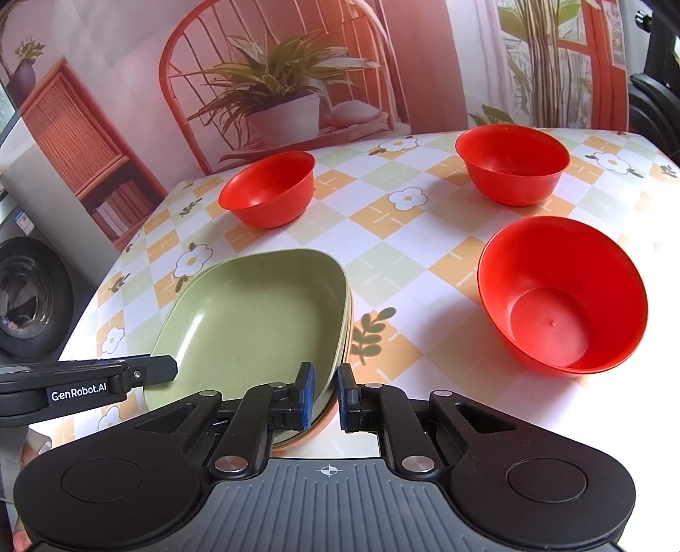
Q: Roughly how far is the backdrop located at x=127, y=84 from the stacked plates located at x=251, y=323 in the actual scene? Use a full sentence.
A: The Euclidean distance from the backdrop located at x=127, y=84 to the stacked plates located at x=251, y=323 measures 57.5 cm.
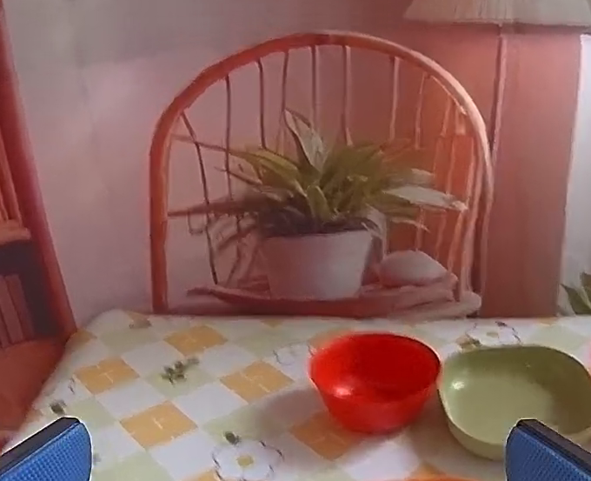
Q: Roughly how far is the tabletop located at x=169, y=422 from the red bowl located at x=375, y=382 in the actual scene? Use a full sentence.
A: The Euclidean distance from the tabletop located at x=169, y=422 to the red bowl located at x=375, y=382 measures 20.4 cm.
